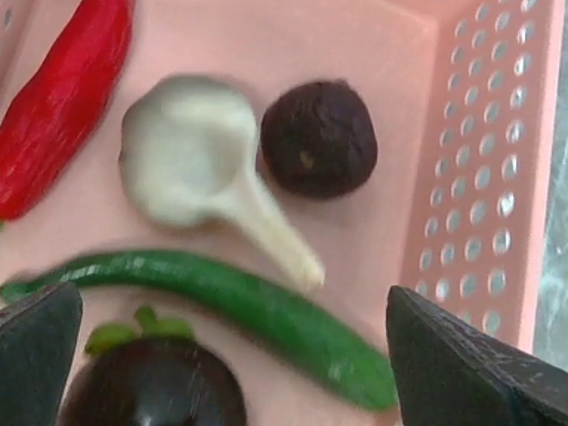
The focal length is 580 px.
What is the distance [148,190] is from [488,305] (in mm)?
132

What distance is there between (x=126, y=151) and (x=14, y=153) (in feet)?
0.136

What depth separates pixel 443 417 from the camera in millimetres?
106

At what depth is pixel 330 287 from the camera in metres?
0.259

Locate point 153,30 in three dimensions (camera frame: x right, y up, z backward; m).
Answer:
(-0.059, 0.082, -0.260)

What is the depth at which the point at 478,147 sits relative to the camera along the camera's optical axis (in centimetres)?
24.3

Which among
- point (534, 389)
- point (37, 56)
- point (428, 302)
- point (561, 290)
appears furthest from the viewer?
point (561, 290)

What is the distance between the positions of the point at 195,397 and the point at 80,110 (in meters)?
0.119

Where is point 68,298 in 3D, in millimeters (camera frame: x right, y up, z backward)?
(-51, -20, -133)

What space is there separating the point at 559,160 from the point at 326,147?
0.161m

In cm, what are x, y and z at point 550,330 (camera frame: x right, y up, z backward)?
(13.3, -5.9, -29.3)

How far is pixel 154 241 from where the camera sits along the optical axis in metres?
0.239

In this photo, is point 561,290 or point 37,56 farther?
point 561,290

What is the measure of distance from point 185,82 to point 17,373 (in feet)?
0.528

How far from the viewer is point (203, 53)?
0.871 feet

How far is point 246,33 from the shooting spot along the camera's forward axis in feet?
0.901

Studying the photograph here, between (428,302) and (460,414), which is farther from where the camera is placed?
(428,302)

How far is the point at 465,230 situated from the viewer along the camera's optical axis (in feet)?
0.766

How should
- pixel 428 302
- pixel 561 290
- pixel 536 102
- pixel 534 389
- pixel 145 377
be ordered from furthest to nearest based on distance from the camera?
pixel 561 290 → pixel 536 102 → pixel 145 377 → pixel 428 302 → pixel 534 389

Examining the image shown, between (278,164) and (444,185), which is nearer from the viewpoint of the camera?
(278,164)

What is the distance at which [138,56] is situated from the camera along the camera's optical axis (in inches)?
10.06

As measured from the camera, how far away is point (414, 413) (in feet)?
0.390

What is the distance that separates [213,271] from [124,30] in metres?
0.107
